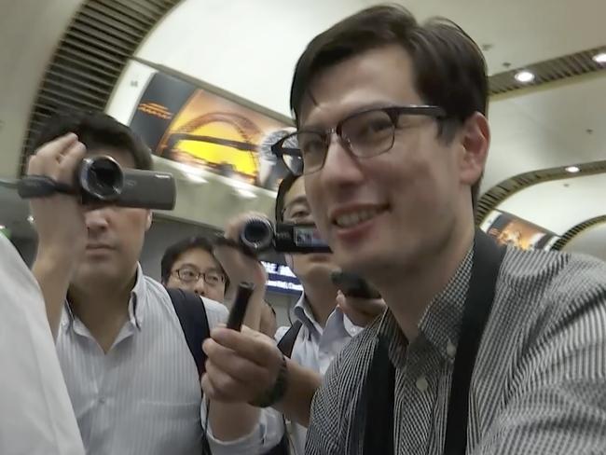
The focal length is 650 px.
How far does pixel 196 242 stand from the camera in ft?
10.1

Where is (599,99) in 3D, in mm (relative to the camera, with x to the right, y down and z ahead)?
(3369, -1459, 7387)

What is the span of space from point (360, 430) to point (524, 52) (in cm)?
587

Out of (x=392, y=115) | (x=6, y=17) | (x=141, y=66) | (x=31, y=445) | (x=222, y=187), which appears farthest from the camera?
(x=222, y=187)

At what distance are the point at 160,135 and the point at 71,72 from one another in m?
1.00

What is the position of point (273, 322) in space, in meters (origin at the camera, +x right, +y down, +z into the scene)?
(-0.13, 0.43, 2.93)

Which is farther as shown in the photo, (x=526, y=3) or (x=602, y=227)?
(x=602, y=227)

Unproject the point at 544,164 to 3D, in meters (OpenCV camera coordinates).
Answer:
(3.60, -0.94, 9.66)

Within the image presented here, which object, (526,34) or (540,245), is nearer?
(526,34)

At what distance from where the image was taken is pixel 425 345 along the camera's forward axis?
3.43 ft

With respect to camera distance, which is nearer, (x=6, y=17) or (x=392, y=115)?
(x=392, y=115)

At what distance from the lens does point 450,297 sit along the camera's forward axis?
1.01 meters

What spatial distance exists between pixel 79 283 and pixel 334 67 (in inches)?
31.1

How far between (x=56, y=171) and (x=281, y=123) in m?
5.19

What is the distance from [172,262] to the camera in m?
3.04

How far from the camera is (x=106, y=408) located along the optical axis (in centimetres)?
140

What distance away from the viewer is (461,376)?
0.92m

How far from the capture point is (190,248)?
9.95 feet

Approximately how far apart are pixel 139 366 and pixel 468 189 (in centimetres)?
84

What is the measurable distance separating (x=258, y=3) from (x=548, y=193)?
7668 mm

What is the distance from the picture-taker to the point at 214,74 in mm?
5602

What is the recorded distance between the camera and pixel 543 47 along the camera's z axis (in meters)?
6.15

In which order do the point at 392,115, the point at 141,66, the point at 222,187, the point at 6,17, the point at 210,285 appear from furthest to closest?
1. the point at 222,187
2. the point at 141,66
3. the point at 6,17
4. the point at 210,285
5. the point at 392,115
